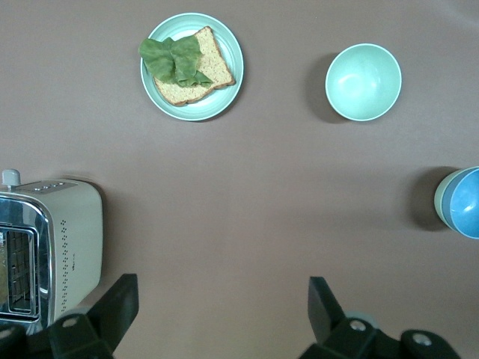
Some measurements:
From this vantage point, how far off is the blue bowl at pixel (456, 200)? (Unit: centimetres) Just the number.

56.1

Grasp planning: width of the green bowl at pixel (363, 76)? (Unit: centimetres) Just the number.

13.3

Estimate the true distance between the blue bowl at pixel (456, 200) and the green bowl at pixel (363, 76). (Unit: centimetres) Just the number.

30.2

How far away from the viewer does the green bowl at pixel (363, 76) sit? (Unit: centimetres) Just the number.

55.5

